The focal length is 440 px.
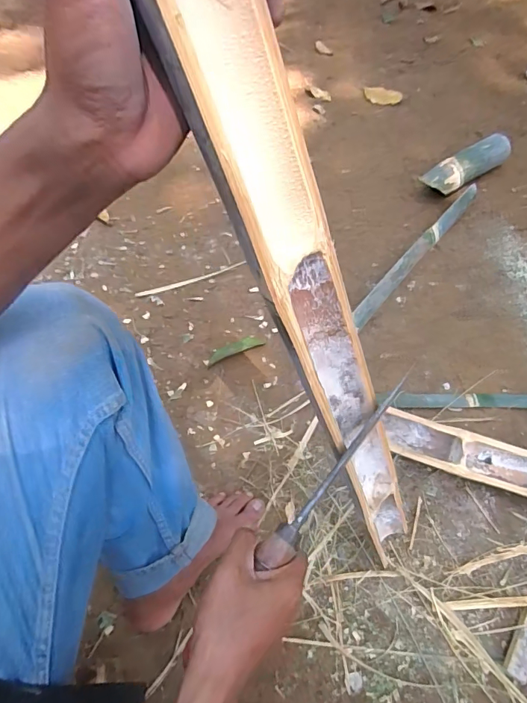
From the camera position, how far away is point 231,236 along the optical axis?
1.13 metres

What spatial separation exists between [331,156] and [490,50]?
0.81 meters

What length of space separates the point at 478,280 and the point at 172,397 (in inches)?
27.76

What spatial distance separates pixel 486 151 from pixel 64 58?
3.960 feet

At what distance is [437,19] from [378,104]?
2.132 ft

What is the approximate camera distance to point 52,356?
1.182 feet

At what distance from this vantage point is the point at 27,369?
0.36m

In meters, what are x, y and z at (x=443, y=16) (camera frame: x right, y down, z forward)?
(0.703, -1.255, 1.801)

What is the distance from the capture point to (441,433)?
27.20 inches

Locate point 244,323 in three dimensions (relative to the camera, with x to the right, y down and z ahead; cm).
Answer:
(-3.2, -4.7, 93.9)

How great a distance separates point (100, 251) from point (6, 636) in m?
0.90

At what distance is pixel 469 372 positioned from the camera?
807 mm

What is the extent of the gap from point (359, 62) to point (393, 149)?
521 millimetres

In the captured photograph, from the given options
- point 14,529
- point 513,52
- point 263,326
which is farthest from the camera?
point 513,52

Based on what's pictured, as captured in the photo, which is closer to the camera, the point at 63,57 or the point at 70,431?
the point at 63,57

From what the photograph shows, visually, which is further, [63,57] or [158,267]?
[158,267]

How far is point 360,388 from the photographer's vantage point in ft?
1.41

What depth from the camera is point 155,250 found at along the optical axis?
1123mm

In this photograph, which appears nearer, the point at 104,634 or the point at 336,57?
the point at 104,634

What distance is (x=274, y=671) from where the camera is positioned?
0.54 m

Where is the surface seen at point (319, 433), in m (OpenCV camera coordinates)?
(0.104, 0.154, 0.771)

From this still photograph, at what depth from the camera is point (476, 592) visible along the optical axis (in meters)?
0.56

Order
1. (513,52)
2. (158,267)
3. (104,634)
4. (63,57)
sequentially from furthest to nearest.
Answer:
1. (513,52)
2. (158,267)
3. (104,634)
4. (63,57)
